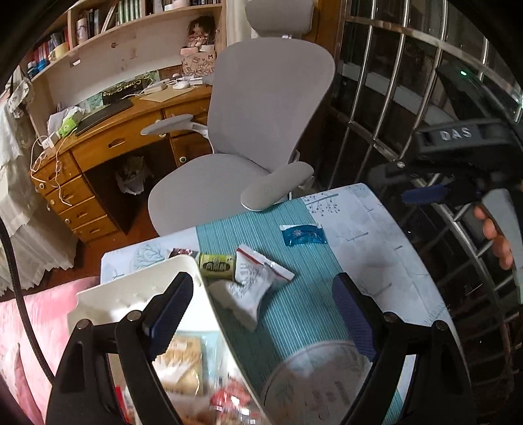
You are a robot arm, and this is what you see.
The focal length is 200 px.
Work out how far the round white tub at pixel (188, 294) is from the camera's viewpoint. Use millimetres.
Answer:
Around 103 mm
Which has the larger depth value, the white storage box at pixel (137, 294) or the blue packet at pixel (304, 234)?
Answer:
The blue packet
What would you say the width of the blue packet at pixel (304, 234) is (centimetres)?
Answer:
Around 3.6 cm
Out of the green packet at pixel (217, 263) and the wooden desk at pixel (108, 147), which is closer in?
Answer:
The green packet
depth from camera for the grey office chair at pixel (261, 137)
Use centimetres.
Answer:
Around 62.2 cm
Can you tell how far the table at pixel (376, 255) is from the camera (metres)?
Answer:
Around 0.349 m
